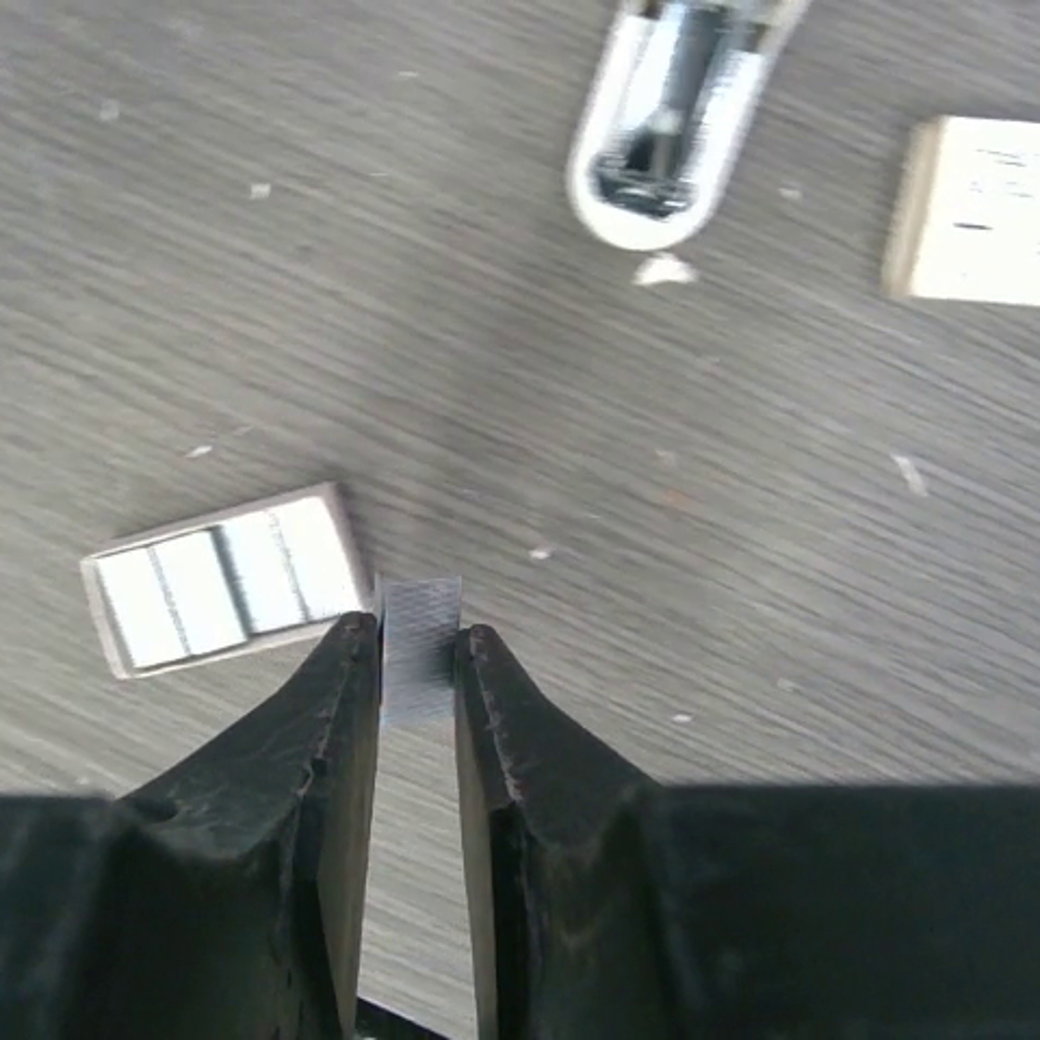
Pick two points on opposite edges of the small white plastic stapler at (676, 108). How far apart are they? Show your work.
Physical size ≈ 2.9 cm
Edges: (596, 73), (743, 138)
Size in pixels = √((743 - 596)² + (138 - 73)²) = 161 px
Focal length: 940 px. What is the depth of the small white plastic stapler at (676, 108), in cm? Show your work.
Distance = focal length × physical size / size in pixels = 940 × 2.9 / 161 = 16.9 cm
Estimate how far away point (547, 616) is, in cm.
20.6
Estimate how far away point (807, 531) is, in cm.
19.5
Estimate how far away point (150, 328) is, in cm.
20.0
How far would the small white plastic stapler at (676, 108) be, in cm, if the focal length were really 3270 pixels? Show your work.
Distance = focal length × physical size / size in pixels = 3270 × 2.9 / 161 = 58.9 cm
